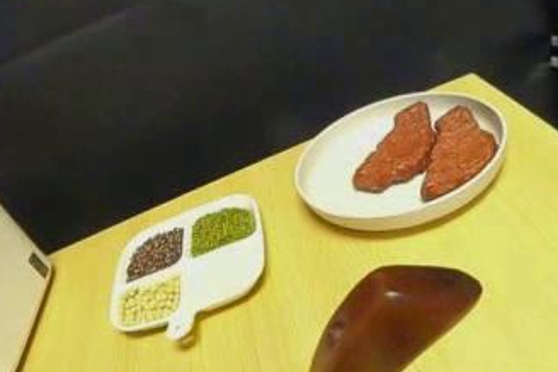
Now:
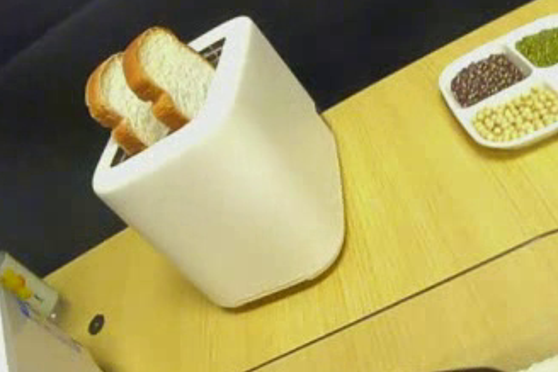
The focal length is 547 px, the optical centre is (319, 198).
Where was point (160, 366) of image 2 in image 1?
out of view
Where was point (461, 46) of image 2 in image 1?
[164, 212]
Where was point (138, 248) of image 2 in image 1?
out of view
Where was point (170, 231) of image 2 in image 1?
out of view
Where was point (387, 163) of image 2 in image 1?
[63, 314]
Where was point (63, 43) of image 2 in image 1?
out of view
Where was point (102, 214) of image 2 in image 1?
out of view
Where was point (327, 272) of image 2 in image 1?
out of view
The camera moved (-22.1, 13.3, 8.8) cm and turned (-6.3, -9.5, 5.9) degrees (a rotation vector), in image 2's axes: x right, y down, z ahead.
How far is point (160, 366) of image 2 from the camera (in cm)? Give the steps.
Same point in image 1: out of view, so can't triangulate
Depth by eye ≈ 42.2 cm
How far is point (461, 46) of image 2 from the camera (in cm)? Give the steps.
Same point in image 1: (164, 212)
Lens distortion: too large to triangulate
Depth by eye ≈ 55.2 cm
